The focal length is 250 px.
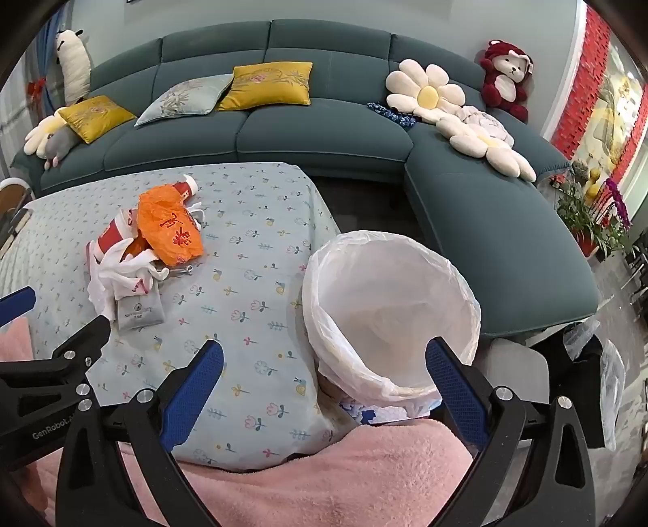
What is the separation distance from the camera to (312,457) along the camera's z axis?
205 millimetres

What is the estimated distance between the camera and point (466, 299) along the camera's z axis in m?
0.342

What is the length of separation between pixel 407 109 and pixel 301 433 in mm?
1427

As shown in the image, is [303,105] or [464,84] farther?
[464,84]

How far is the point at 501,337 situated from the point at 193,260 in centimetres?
70.2

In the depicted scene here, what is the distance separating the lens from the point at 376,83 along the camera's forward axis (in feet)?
3.610

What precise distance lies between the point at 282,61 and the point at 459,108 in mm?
1056

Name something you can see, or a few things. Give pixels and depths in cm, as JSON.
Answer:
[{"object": "thin white plastic bag", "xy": [389, 292], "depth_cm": 47.5}]

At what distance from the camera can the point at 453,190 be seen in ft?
2.198

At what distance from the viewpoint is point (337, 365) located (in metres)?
0.264

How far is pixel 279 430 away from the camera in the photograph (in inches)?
9.15

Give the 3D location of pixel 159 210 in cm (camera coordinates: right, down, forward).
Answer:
(-25.2, -9.4, 31.2)

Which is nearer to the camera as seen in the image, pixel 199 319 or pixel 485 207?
pixel 199 319

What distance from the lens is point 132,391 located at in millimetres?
220

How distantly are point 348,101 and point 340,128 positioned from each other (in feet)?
1.507

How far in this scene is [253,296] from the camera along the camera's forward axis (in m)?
0.331

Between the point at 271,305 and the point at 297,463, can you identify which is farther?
the point at 271,305

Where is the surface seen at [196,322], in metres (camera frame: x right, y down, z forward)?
(-0.170, 0.066, 0.296)
